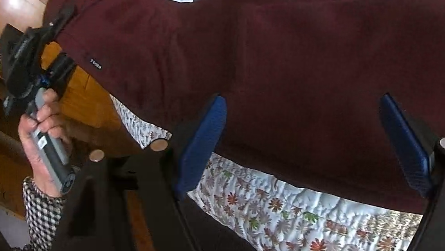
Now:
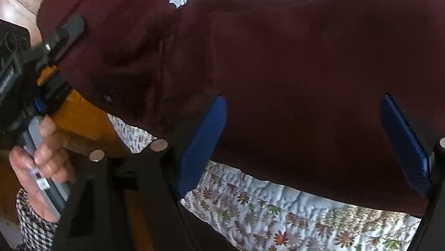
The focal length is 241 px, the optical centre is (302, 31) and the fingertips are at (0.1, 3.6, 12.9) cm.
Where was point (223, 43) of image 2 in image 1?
[252, 37]
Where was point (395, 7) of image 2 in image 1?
out of view
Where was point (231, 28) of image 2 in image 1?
[261, 22]
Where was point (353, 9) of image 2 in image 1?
[404, 11]
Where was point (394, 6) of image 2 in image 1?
out of view
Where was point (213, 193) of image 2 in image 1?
[239, 198]
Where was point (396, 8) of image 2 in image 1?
out of view
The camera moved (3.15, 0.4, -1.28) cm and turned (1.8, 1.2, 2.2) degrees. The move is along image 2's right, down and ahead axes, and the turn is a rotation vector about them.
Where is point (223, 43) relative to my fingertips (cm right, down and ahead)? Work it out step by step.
Same point in image 1: (252, 37)
Lens distortion: too large to triangulate
Depth by eye ~ 21.1 cm
Right of the camera ~ -7.2 cm
Down from the camera ~ 1.1 cm
From the fingertips = (right, down, depth) - fingertips = (-7.2, 1.1, 21.1) - (0.1, 3.6, 12.9) = (-7.3, -2.5, 8.2) cm
Between the fingers? no
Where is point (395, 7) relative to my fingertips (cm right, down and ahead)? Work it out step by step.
Same point in image 1: out of view, so can't triangulate
Depth by eye ~ 15.0 cm
Right of the camera ~ 6.1 cm
Down from the camera ~ -1.6 cm
From the fingertips = (right, down, depth) - fingertips = (6.1, -1.6, 15.0) - (0.1, 3.6, 12.9) = (6.0, -5.2, 2.1) cm
Between the fingers? no
